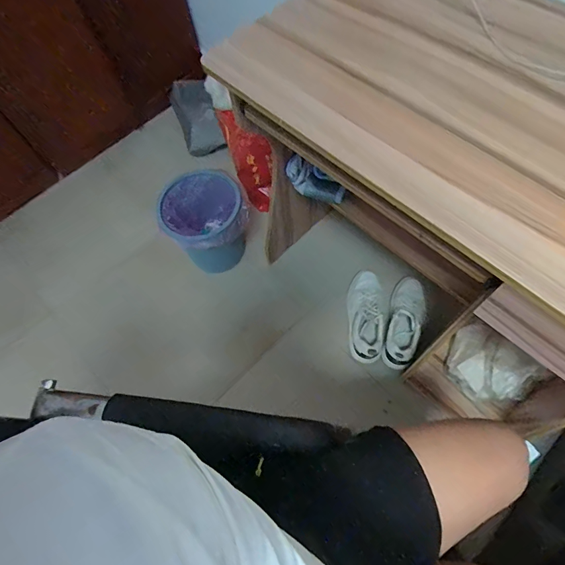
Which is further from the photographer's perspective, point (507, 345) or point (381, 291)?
point (381, 291)

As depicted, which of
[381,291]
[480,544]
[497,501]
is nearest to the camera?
[497,501]

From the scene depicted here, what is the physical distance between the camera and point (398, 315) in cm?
109.3

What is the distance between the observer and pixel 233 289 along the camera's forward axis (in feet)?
4.011

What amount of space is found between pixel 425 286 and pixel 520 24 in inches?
27.65

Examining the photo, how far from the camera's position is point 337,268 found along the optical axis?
1243 millimetres

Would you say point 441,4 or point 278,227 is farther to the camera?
point 278,227

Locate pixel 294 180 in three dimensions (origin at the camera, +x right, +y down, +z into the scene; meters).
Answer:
(0.030, -0.262, 0.971)

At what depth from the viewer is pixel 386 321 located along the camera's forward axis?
1096 millimetres

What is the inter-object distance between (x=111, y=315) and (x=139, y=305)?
10.7 centimetres

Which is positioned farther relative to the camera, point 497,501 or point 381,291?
point 381,291

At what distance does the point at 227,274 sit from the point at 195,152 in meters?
0.606

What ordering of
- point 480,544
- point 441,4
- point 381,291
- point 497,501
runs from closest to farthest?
1. point 497,501
2. point 441,4
3. point 480,544
4. point 381,291

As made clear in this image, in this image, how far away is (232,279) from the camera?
122.9cm

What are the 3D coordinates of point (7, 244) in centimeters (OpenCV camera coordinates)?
(-90.0, -12.5, 123.1)

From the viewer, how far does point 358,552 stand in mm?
497

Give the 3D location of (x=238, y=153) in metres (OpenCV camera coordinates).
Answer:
(-0.142, -0.419, 1.216)

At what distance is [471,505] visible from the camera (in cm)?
49.8

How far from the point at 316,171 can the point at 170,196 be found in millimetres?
454

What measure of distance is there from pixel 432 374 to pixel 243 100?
0.821 m

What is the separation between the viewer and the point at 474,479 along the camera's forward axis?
1.664ft

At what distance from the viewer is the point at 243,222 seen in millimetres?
1090

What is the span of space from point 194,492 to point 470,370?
0.940 meters
